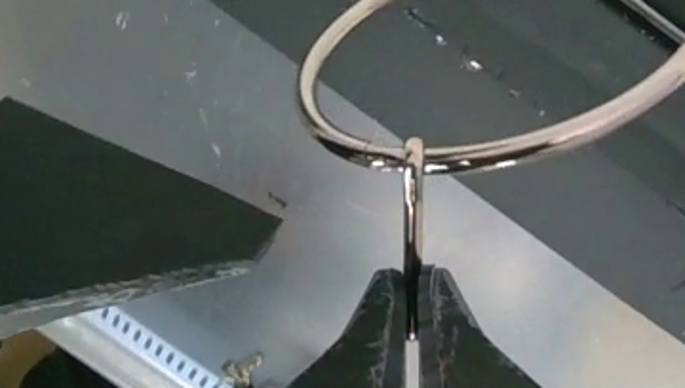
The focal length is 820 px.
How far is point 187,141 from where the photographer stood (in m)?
0.504

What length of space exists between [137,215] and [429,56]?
235 mm

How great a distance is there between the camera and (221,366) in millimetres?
658

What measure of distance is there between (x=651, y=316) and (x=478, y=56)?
0.171 meters

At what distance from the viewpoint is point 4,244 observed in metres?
0.162

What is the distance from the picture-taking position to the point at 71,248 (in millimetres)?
165

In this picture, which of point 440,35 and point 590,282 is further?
point 590,282

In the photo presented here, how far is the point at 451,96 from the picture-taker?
391 millimetres

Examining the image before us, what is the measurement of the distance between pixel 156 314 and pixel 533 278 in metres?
0.324

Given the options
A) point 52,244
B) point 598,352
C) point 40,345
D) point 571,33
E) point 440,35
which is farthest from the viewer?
point 40,345

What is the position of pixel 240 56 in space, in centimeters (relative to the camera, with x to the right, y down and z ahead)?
(-5.3, -7.3, 43.9)

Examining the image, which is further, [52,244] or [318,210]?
[318,210]

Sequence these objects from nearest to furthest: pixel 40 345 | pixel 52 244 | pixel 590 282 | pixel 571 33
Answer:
pixel 52 244, pixel 571 33, pixel 590 282, pixel 40 345

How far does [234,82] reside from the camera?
1.489ft

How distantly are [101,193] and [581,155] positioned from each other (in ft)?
0.860

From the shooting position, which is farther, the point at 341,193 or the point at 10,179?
the point at 341,193

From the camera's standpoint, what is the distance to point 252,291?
1.880 ft

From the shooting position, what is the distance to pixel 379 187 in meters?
0.454

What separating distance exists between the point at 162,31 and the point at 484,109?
0.184 m

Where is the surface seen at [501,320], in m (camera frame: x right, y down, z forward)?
(0.095, 0.075, 0.481)

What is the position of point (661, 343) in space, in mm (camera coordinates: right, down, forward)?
(174, 81, 433)

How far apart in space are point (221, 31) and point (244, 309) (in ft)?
0.750

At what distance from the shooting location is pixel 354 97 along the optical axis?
0.418 m
